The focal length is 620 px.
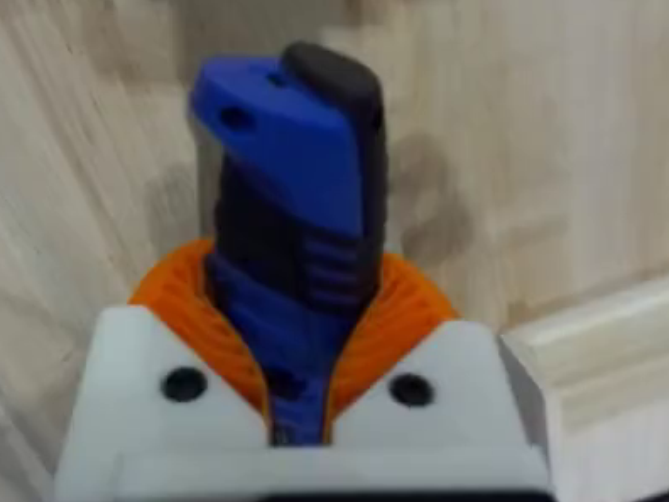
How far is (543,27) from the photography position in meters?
0.292

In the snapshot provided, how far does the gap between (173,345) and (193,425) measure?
0.087 ft

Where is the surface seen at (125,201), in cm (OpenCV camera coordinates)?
(-9.7, -2.3, 27.9)

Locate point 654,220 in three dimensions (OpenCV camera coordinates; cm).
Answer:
(17.8, -1.7, 36.1)

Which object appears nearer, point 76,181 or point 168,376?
point 168,376

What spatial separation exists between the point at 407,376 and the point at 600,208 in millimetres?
244

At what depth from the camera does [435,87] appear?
292 millimetres

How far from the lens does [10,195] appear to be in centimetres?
26.5

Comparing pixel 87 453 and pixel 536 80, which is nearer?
pixel 87 453

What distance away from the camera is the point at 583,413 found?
0.343 m

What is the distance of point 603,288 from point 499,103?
0.459 ft

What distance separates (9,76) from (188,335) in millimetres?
162

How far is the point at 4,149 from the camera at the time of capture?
10.04 inches

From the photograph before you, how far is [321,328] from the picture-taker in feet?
0.561

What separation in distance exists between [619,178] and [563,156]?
3.8 cm

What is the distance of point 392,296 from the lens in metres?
0.170

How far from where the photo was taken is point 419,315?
0.167 metres

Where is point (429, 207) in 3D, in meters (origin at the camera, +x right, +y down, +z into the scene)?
(0.048, -0.023, 0.321)

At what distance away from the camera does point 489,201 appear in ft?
1.078

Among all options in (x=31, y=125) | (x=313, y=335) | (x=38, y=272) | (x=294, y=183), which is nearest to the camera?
(x=294, y=183)

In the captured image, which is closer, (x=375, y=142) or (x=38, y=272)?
(x=375, y=142)

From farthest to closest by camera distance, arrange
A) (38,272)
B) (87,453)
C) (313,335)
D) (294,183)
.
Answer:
(38,272) → (313,335) → (294,183) → (87,453)

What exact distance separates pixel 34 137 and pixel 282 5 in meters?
0.121
